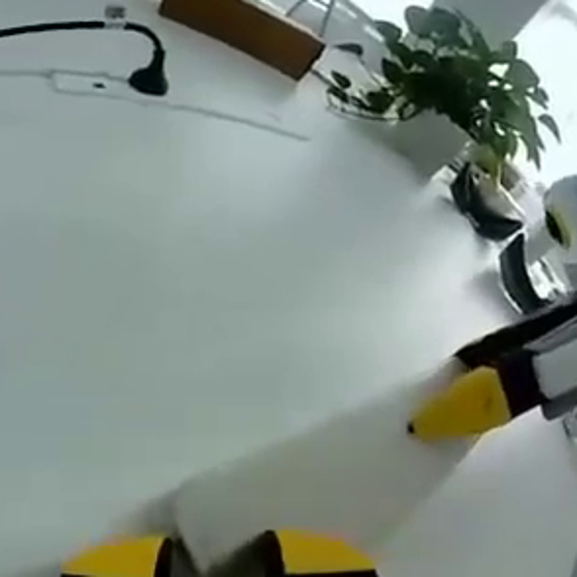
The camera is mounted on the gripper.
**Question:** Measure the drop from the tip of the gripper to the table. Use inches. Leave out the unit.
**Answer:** 1.1

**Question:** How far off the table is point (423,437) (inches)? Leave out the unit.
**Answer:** 1.1

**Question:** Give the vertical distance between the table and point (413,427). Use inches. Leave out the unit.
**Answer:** 1.1

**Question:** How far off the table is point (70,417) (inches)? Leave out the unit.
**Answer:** 0.0

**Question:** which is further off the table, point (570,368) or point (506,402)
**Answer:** point (570,368)

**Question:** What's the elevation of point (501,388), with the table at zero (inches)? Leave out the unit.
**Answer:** 3.0

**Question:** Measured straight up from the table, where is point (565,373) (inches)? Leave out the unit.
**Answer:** 4.3

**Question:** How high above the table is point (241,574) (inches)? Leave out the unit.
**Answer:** 1.3

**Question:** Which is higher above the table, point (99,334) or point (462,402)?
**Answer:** point (462,402)

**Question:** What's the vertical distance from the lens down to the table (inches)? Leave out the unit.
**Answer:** 5.7

